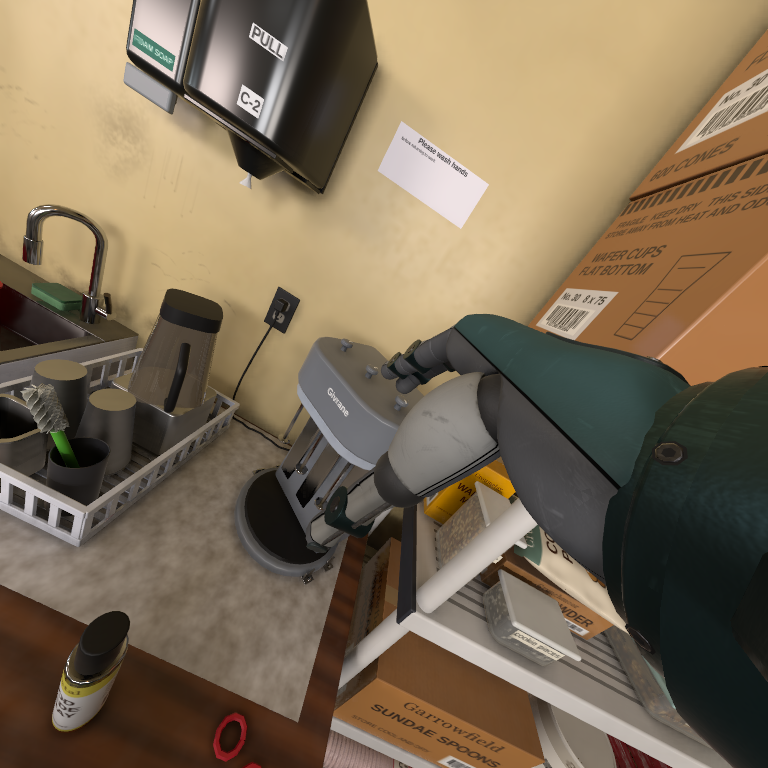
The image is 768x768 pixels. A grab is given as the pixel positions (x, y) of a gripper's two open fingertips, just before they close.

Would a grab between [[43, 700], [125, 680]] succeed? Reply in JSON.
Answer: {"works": false, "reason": "slips"}

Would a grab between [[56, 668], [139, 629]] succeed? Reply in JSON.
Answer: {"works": true}

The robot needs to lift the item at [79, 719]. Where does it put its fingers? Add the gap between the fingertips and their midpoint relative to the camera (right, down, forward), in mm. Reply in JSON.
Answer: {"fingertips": [[61, 657], [135, 643]], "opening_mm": 58, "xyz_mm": [-303, 284, 298]}

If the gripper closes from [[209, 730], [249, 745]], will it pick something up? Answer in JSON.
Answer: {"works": true}

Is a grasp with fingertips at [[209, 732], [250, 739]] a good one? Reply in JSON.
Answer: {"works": true}

